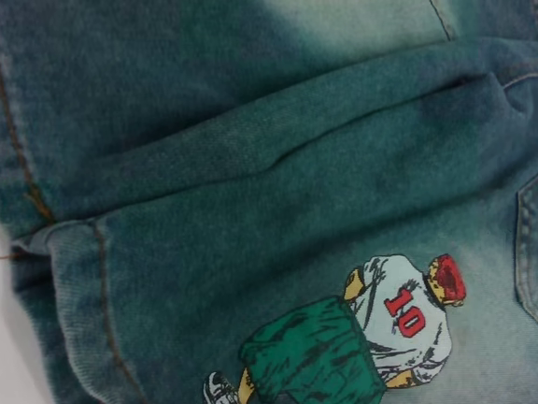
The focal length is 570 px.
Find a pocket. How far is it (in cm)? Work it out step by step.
Location: (526, 245)
Edge pixels: (526, 184), (526, 310)
Size in pixels = 310 − 184 = 126 px
Actual size ≈ 7.3 cm
Depth = focal length × actual size ÷ size in pixels = 570 × 7.3 ÷ 126 = 33.0 cm
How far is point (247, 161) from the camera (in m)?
0.213
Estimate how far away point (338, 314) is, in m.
0.237
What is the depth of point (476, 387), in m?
0.276
